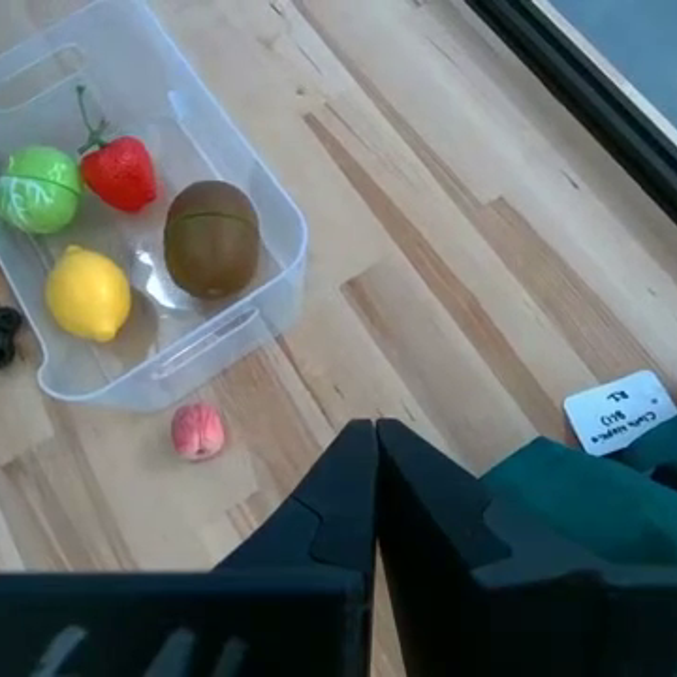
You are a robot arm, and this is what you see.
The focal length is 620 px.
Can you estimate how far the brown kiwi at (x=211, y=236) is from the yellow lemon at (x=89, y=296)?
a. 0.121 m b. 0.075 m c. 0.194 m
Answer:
b
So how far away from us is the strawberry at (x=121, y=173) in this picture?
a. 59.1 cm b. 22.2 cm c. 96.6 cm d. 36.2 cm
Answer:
d
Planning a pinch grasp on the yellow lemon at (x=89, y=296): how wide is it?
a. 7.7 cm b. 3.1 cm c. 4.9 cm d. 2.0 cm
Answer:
c
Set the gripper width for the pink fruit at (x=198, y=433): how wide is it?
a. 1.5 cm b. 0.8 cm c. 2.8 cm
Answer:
c
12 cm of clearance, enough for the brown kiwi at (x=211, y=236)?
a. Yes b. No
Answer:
a
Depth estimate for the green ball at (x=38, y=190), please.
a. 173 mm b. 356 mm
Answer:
b
